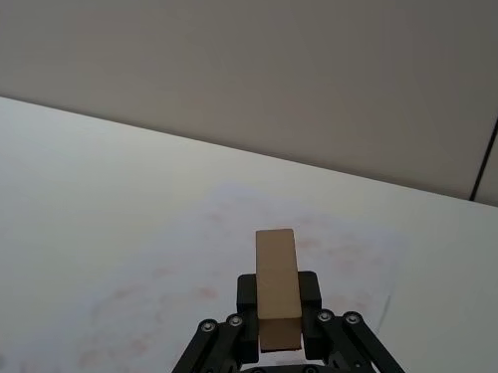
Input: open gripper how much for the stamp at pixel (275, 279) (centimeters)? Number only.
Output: 1.8
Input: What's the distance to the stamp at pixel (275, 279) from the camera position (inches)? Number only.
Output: 6.7
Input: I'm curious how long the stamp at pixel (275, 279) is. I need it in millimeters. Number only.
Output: 52
